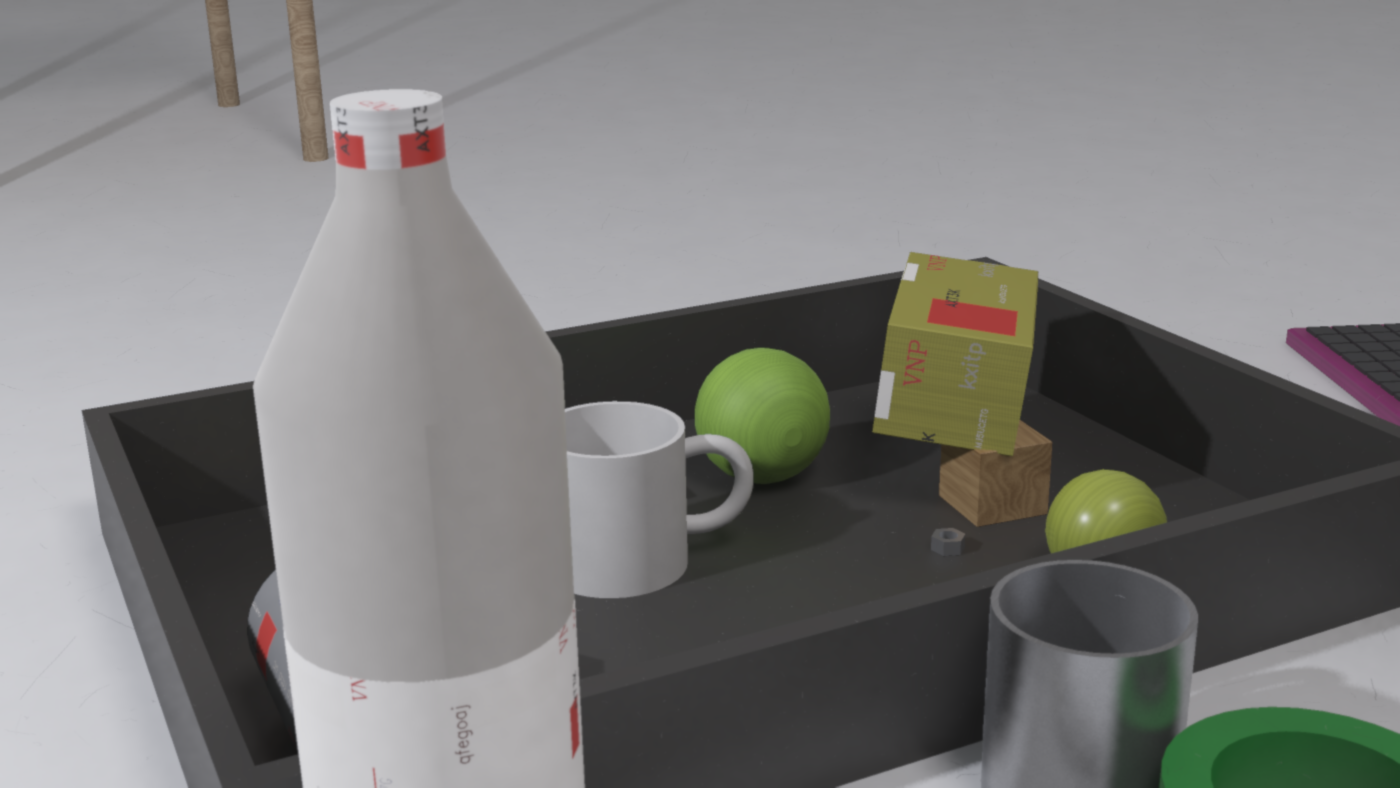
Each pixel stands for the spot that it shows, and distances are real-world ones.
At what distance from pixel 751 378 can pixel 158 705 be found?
14.13 inches

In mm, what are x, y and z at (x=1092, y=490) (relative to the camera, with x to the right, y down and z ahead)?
(194, 48, 792)

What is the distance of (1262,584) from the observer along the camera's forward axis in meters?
0.744

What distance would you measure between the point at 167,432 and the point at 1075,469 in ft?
1.715

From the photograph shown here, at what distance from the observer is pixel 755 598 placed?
81.0cm

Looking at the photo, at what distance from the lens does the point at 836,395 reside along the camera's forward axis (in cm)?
107.3

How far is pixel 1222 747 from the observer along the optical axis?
60.1 centimetres

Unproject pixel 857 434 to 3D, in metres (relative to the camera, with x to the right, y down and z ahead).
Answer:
(0.099, 0.026, 1.009)

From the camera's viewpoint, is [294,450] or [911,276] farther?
[911,276]

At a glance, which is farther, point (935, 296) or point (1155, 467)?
point (1155, 467)

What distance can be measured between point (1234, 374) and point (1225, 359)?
0.016 meters

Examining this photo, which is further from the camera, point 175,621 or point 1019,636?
point 175,621

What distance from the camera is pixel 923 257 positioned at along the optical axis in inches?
37.40

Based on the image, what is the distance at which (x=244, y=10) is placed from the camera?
2974mm

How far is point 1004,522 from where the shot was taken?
0.887 meters

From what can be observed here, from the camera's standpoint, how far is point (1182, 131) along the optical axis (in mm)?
1845

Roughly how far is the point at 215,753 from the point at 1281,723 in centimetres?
39.7
